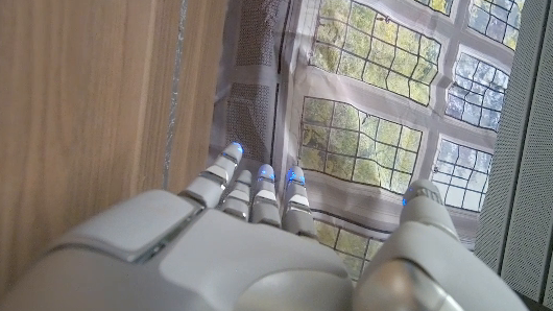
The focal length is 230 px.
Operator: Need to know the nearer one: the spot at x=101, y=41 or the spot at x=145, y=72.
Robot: The spot at x=101, y=41
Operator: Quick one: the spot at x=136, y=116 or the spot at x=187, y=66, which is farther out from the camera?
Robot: The spot at x=187, y=66
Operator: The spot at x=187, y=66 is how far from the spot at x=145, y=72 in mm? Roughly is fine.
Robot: 126 mm
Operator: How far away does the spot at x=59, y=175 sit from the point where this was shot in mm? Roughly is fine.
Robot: 153 mm
